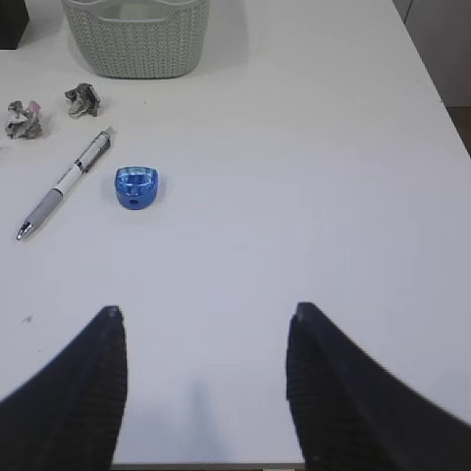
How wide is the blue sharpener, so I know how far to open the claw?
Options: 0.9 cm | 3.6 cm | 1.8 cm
3.6 cm
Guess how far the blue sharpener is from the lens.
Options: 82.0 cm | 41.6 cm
41.6 cm
